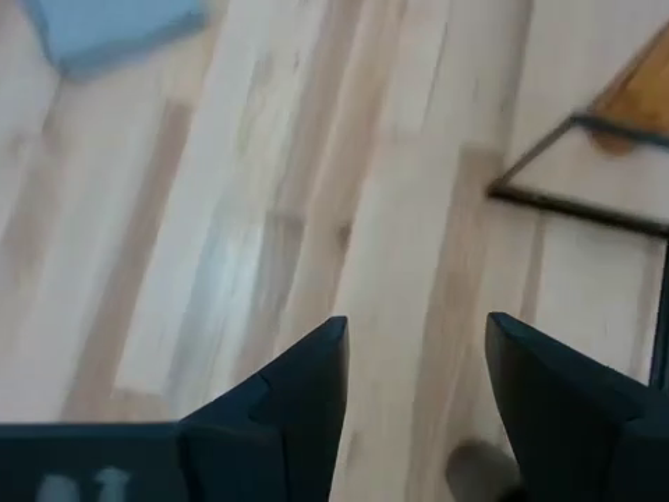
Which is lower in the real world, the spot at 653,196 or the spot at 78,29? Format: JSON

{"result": "spot at 78,29"}

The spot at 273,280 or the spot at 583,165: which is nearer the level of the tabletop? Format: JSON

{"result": "spot at 273,280"}

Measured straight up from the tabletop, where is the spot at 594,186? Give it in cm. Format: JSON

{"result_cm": 4.8}

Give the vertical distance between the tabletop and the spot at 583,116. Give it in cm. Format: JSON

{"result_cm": 5.1}

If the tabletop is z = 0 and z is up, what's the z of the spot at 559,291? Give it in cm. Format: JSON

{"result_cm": 0.0}

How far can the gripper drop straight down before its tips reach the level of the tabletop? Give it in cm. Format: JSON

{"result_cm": 32.0}

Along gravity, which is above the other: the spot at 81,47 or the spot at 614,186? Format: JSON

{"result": "spot at 614,186"}

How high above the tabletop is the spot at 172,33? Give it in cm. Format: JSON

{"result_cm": 1.8}

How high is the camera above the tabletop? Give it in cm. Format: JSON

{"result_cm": 43.0}

